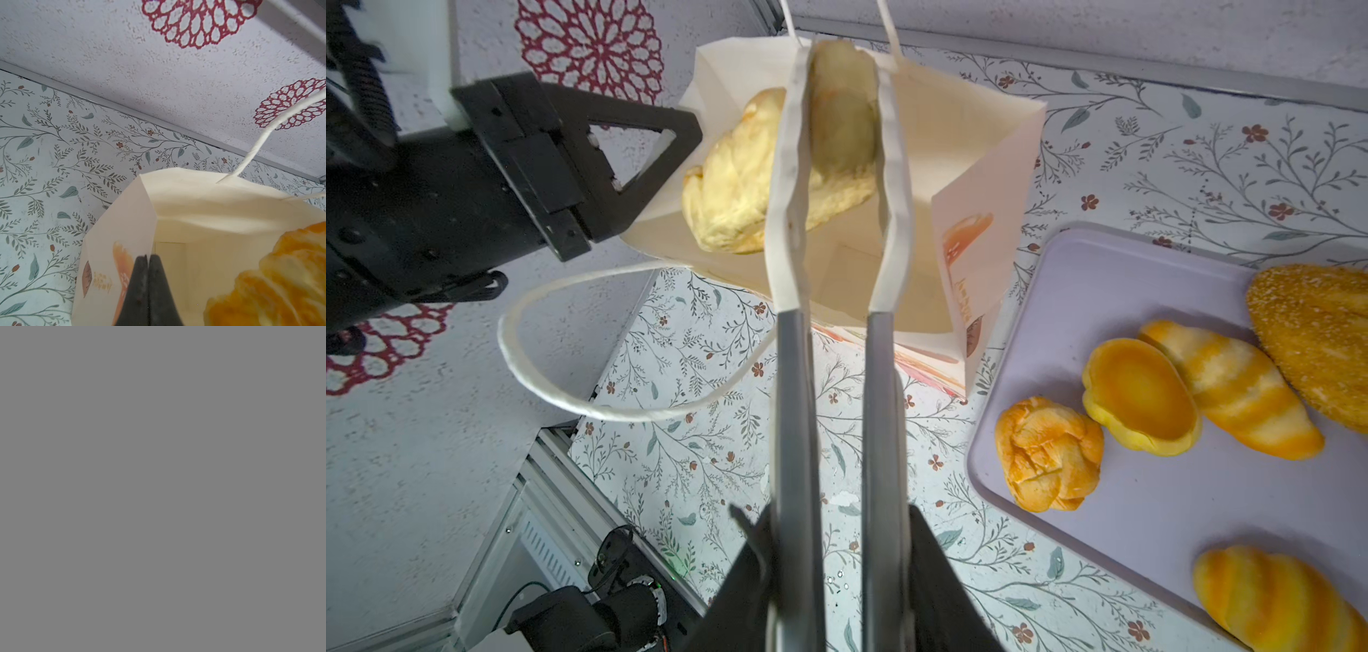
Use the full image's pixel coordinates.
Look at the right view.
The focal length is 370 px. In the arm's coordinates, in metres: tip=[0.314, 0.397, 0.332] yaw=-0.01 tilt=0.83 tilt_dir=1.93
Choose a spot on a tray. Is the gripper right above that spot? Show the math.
Tray: at (1142, 525)
Where the gripper would land: (839, 525)
Gap right in the image ~ 0.153 m
Gap up in the image ~ -0.047 m
Image right, in the arm's axes = (cos(yaw), sin(yaw)) = (cos(-0.01), sin(-0.01)) = (1.000, -0.010)
Image up, in the arm's axes = (-sin(yaw), cos(yaw)) = (0.010, 1.000)
Move = gap right * image right + gap up * image up = 0.153 * (1.000, -0.010) + (-0.047) * (0.010, 1.000) = (0.153, -0.049) m
New position = tip + move = (0.314, 0.397) + (0.153, -0.049) = (0.467, 0.348) m
Distance to move = sqrt(0.153**2 + (-0.049)**2) = 0.161 m
Lined up (within 0.02 m)? 0.161 >= 0.02, so no
